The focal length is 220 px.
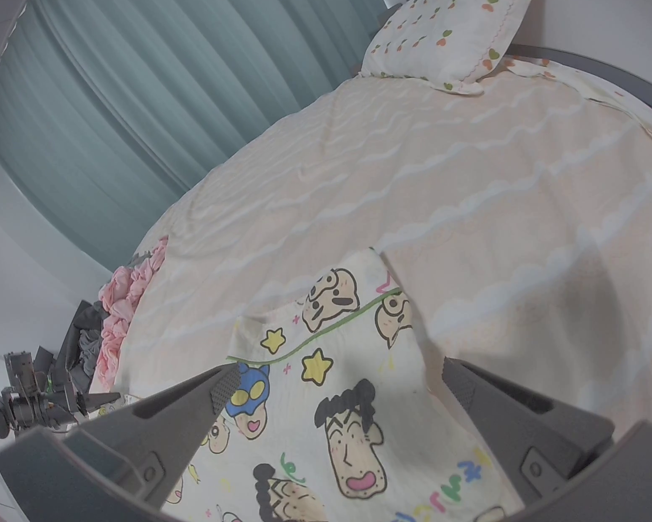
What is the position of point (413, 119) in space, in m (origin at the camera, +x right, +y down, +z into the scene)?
(0.132, -0.217, 0.282)

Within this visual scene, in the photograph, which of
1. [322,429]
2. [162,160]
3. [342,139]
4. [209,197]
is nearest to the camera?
[322,429]

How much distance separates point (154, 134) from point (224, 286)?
1.508 m

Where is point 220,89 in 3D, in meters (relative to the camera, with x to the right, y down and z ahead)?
(-0.607, -0.955, 0.958)

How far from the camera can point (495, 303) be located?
0.105 meters

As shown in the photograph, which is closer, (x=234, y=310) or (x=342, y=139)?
(x=234, y=310)

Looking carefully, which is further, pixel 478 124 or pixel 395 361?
pixel 478 124

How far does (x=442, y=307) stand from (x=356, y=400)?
74 millimetres

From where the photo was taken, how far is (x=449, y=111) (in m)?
0.257

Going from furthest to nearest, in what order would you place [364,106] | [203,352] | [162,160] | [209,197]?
[162,160] → [209,197] → [364,106] → [203,352]

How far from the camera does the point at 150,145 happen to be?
109.7 cm

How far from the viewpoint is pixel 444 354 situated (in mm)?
106

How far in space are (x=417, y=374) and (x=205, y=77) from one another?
1516mm

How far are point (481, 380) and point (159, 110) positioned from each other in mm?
1693

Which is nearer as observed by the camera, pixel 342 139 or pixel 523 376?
pixel 523 376

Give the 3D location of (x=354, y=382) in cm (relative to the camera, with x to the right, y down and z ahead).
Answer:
(1.6, 6.9, 11.4)

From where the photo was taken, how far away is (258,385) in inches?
5.62

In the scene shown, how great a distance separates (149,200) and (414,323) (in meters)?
1.938

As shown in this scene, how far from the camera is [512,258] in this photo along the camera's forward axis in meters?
0.112

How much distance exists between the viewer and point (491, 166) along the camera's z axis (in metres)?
0.162

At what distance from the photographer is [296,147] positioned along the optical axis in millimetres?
480

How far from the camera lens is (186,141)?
113.0cm

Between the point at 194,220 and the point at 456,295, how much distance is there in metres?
0.679
